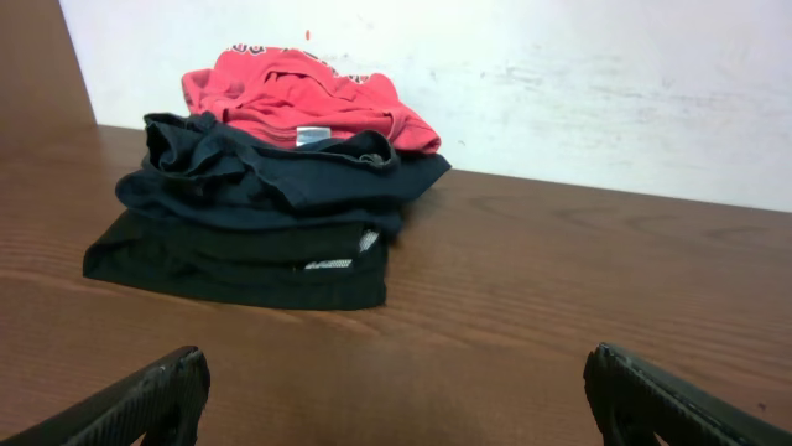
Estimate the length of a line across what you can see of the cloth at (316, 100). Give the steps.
Physical span ≈ 22.2 cm
Endpoints: (184, 89), (409, 109)
Span in pixels = √((409 - 184)² + (109 - 89)²) = 226 px
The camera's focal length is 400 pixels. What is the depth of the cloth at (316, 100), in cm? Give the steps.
Distance = focal length · physical span / span in pixels = 400 · 22.2 / 226 = 39.3 cm
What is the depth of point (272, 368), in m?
0.29
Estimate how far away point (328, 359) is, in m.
0.30
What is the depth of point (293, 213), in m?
0.34
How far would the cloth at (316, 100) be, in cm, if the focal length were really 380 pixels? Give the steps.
Distance = focal length · physical span / span in pixels = 380 · 22.2 / 226 = 37.3 cm
